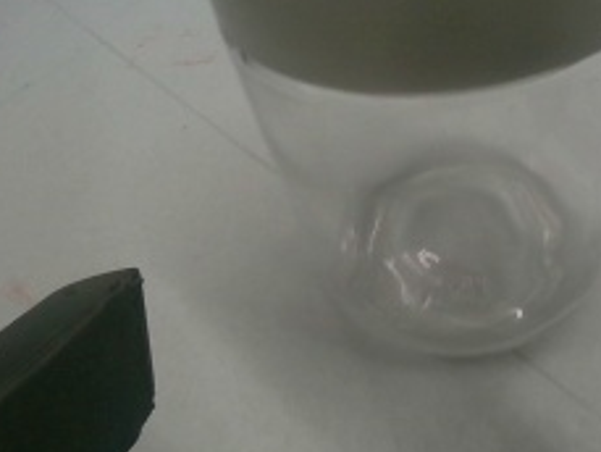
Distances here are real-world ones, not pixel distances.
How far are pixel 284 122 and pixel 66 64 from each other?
0.132 metres

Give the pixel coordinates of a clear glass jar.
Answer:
(450,187)

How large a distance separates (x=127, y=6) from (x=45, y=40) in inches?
1.77

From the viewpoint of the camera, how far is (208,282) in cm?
18.8

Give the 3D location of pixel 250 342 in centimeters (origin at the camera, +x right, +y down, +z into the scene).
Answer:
(-1.4, 3.4, 16.9)

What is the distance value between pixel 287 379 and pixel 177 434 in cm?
3.3

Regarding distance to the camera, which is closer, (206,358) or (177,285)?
(206,358)

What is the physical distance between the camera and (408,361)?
152mm

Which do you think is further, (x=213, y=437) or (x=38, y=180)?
(x=38, y=180)

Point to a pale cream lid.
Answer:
(444,6)

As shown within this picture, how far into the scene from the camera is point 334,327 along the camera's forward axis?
6.48 inches

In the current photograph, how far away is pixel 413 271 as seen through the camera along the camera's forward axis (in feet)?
0.557

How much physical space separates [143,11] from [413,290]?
22.9 centimetres

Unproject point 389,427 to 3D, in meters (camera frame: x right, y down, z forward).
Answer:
(0.023, 0.051, 0.142)

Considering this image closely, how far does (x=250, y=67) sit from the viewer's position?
0.259 metres

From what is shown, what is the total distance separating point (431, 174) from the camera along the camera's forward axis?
0.632 feet

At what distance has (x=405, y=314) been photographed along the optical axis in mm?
161

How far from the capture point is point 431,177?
0.630 ft

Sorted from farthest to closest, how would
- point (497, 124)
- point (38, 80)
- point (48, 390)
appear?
point (38, 80)
point (497, 124)
point (48, 390)
